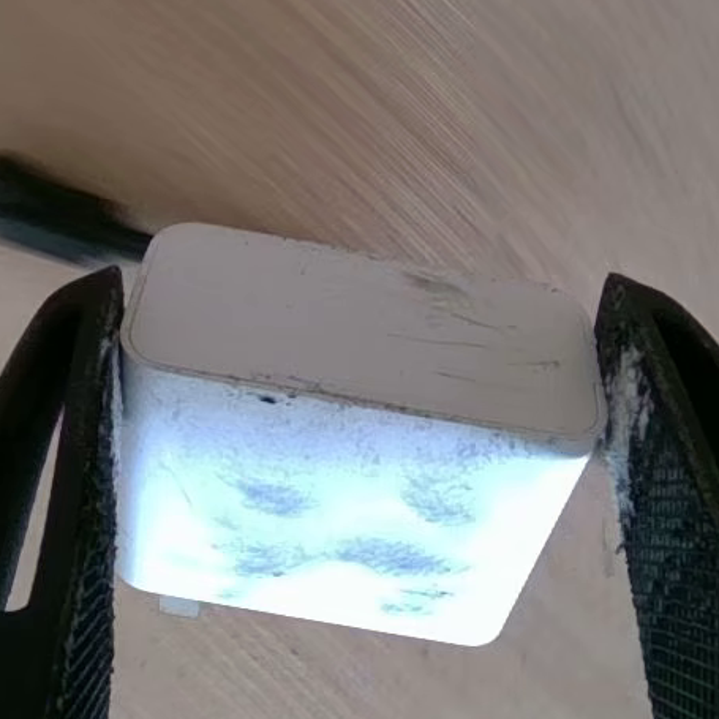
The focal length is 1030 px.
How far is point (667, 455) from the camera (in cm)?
9.7
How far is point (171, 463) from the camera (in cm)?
12.1
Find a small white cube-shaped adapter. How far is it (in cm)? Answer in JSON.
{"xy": [353, 447], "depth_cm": 11.6}
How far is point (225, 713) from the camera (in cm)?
22.4
